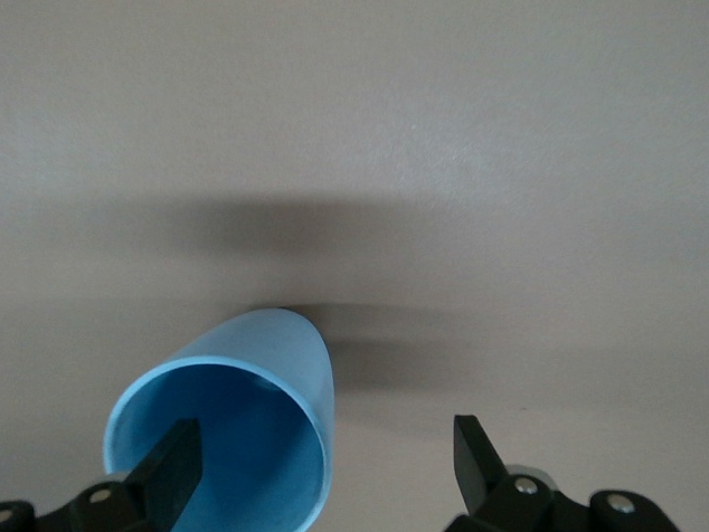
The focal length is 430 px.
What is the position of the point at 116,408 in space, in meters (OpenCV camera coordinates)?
(-0.078, 0.047, 0.141)

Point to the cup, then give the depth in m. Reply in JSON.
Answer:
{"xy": [237, 428], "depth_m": 0.215}

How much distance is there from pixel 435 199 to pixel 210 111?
129 millimetres

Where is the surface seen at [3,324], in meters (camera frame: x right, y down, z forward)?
(-0.208, 0.035, 0.255)

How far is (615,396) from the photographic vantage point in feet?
0.815

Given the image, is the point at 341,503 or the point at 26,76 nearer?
the point at 26,76

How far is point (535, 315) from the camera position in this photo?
0.794 feet

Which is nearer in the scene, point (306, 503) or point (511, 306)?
point (306, 503)

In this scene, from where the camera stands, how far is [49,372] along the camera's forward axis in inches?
10.21

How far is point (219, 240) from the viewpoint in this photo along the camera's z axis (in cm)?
24.1

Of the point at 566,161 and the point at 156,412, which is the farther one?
the point at 566,161

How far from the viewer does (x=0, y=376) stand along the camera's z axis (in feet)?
0.856

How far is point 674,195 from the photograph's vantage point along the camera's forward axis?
228 mm

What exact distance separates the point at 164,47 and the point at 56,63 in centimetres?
5.9

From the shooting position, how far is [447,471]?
10.28 inches

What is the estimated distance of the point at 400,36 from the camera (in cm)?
21.9

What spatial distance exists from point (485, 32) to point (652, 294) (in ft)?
0.550

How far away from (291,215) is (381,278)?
6.1 cm
